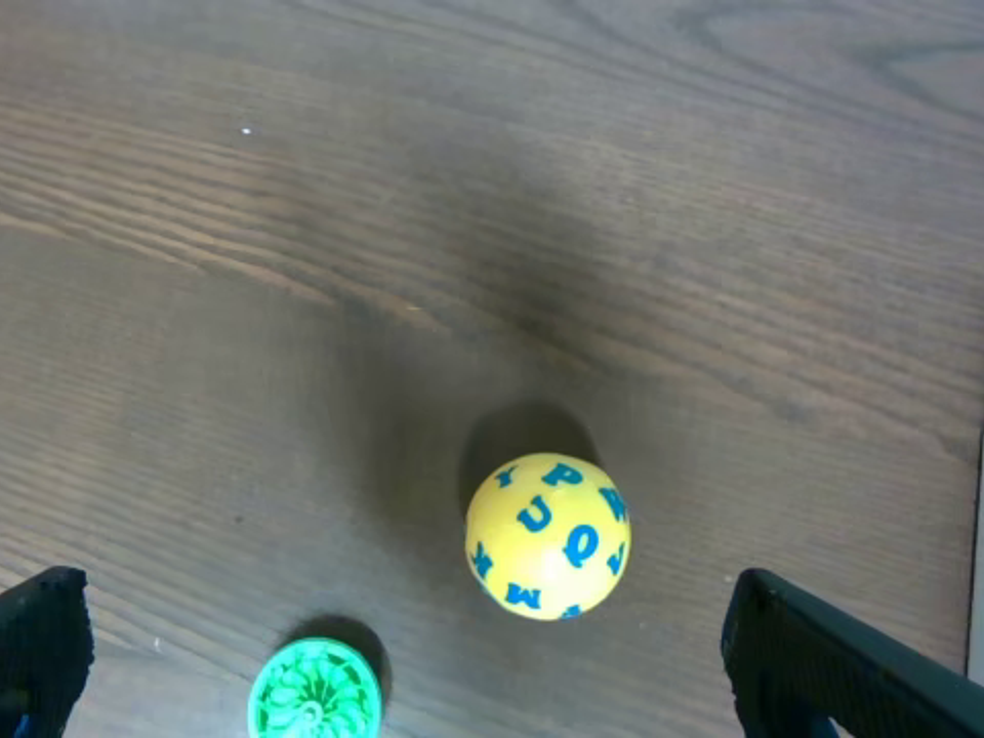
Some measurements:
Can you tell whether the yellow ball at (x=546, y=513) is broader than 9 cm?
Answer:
No
